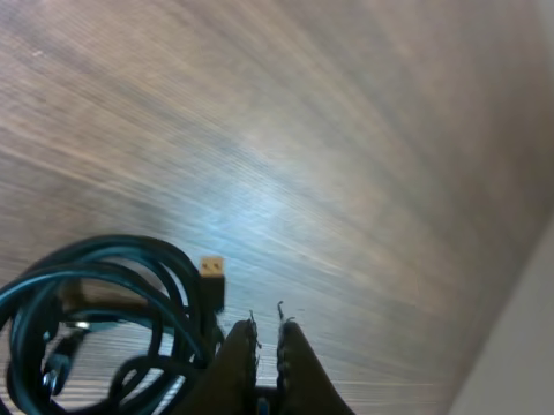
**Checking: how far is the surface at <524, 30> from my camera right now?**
45 cm

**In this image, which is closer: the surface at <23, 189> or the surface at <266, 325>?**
the surface at <23, 189>

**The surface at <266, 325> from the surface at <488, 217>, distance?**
41 cm

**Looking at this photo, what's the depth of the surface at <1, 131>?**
17 cm

